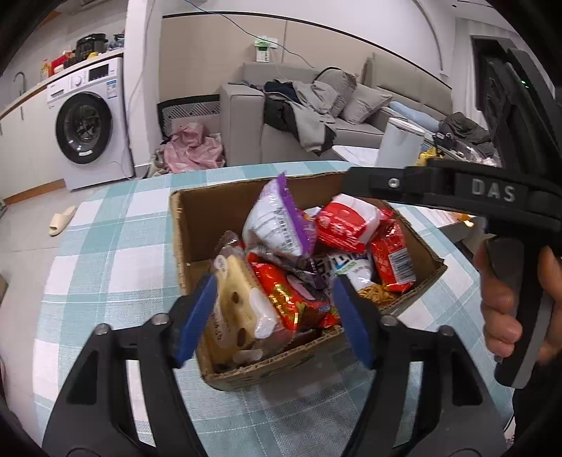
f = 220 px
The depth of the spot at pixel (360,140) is 160 cm.
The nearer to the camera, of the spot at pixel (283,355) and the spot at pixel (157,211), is the spot at pixel (283,355).
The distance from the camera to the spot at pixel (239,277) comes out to 15 cm.
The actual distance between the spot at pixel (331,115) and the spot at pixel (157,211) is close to 173 cm.
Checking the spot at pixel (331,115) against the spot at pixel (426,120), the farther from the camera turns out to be the spot at pixel (426,120).
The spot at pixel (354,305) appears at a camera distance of 8 cm.
